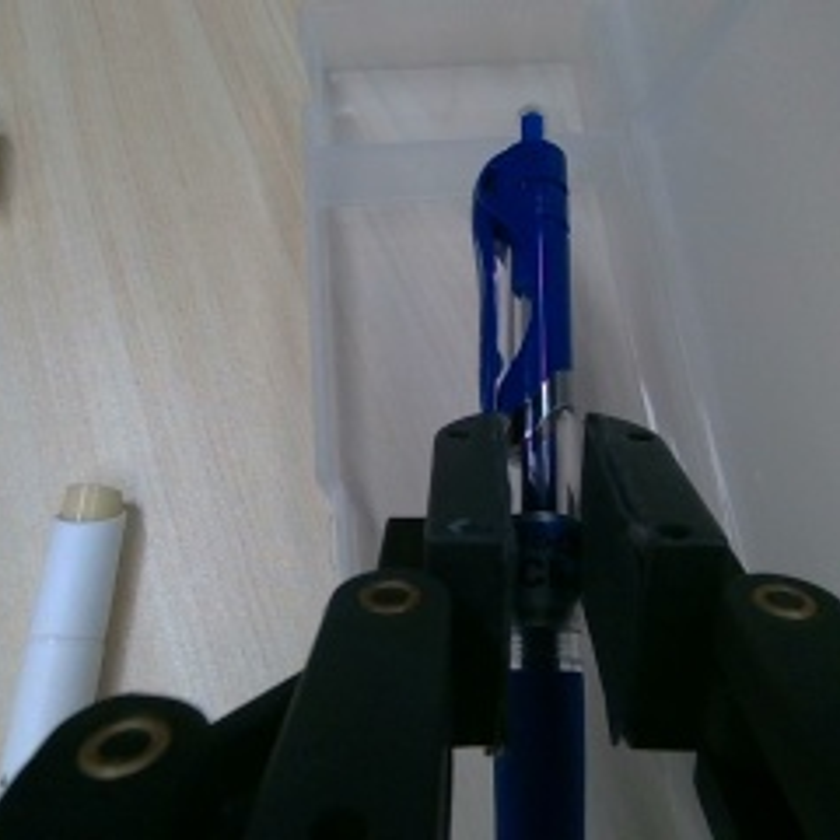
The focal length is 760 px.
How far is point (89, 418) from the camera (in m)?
0.160
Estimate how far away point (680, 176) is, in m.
0.189
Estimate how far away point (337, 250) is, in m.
0.177
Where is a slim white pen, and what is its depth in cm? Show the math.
Location: (71, 617)
Endpoints: (33, 631), (101, 646)
Apparent size = sqrt((101 - 33)^2 + (646 - 631)^2) = 70 px
True size: about 1.2 cm
Depth = focal length * true size / apparent size = 760 * 1.2 / 70 = 13.0 cm
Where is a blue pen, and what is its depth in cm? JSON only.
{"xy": [519, 218], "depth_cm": 11.4}
